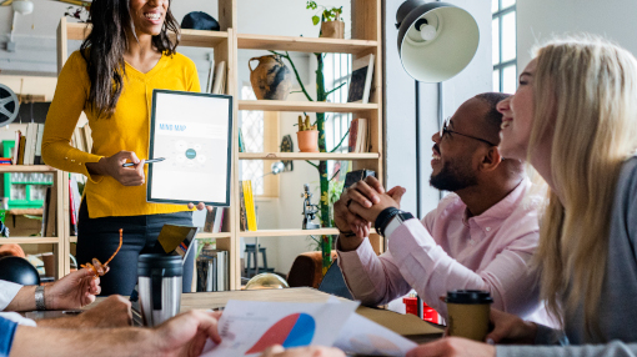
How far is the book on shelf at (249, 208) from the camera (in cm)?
428.5
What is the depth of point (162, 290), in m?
1.312
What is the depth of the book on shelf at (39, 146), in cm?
438.9
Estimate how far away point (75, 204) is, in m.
4.301
